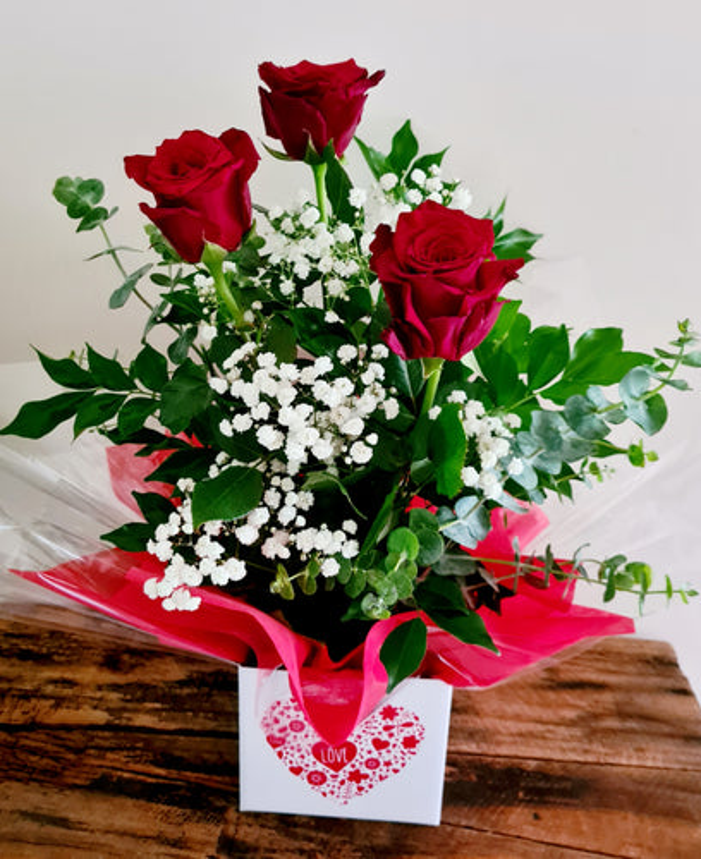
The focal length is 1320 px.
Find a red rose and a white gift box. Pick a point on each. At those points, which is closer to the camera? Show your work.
Red rose: at (438, 280), depth ≈ 62.1 cm
White gift box: at (349, 767), depth ≈ 80.4 cm
Compare the depths: 62.1 < 80.4
Closer: red rose
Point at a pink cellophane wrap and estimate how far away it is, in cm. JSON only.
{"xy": [303, 655], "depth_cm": 75.1}
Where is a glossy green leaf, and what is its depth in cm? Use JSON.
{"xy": [447, 449], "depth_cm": 67.5}
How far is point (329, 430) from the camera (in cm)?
68.8
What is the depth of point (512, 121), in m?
1.011
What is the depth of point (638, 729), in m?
0.911
